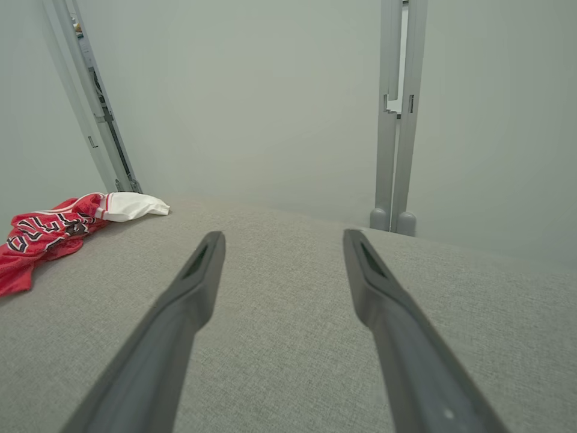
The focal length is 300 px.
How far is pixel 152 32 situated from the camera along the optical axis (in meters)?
0.844

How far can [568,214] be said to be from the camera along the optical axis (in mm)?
564

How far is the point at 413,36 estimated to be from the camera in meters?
0.561

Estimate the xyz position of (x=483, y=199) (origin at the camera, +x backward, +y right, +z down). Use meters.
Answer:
(-0.628, 0.404, -0.036)

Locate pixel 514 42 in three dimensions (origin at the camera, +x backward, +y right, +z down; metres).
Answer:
(-0.493, 0.376, -0.289)

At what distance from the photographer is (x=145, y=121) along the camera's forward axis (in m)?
1.037

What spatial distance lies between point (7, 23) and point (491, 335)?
1126 millimetres

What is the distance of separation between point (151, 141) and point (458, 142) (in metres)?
0.980

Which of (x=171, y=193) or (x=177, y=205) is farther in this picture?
(x=171, y=193)

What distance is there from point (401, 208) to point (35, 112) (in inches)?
39.12

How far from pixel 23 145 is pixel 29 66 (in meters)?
0.210

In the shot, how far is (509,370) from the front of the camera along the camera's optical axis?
224mm

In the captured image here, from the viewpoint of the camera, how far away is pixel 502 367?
0.744 ft

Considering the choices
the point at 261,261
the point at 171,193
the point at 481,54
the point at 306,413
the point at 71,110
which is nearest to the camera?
the point at 306,413

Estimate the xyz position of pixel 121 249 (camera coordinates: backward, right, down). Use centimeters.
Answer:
(-43.5, -25.5, 5.1)

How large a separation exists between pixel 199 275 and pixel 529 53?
65.4 cm

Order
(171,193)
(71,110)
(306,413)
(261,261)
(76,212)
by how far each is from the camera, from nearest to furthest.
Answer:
1. (306,413)
2. (261,261)
3. (76,212)
4. (71,110)
5. (171,193)

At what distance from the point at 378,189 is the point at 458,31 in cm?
34.6

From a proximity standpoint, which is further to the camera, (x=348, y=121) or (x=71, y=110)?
(x=71, y=110)

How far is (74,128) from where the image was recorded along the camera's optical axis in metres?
0.829

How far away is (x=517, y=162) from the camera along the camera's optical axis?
56.9 centimetres

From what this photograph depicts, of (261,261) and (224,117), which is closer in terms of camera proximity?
(261,261)

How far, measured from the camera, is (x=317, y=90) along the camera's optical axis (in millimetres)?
695
